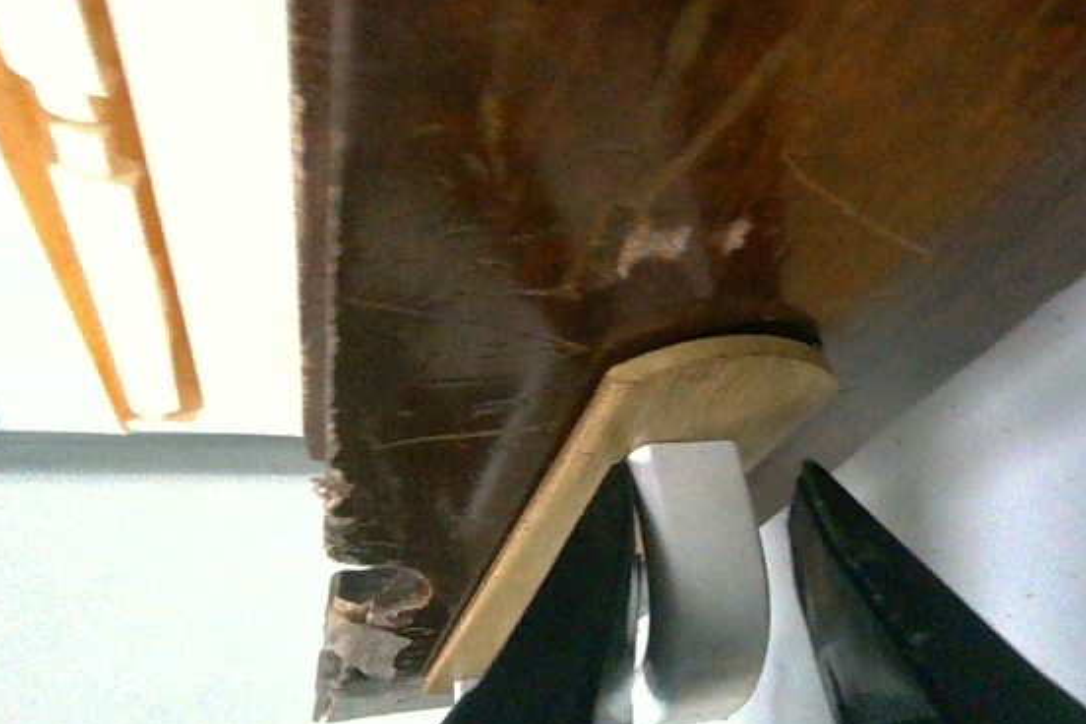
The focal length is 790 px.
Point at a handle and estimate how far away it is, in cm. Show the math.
Location: (695, 581)
Endpoints: (696, 443), (702, 721)
Apparent size = √((702 − 696)² + (721 − 443)²) = 278 px
Actual size ≈ 3.2 cm
Depth = focal length × actual size / apparent size = 790 × 3.2 / 278 = 9.1 cm
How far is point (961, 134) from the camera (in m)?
0.067
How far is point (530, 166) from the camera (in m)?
0.063
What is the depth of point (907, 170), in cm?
6.9
